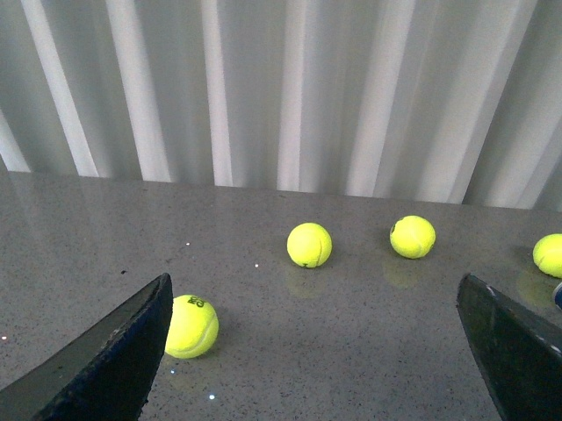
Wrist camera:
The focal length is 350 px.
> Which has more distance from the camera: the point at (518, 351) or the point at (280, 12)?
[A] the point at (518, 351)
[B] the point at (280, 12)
B
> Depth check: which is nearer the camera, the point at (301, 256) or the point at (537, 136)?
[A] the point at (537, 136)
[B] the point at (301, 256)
B
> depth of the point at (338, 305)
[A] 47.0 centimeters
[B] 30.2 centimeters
A
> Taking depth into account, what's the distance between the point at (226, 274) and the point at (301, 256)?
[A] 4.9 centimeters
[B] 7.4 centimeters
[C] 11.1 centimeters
C
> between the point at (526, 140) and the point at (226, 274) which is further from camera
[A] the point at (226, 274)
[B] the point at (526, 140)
B
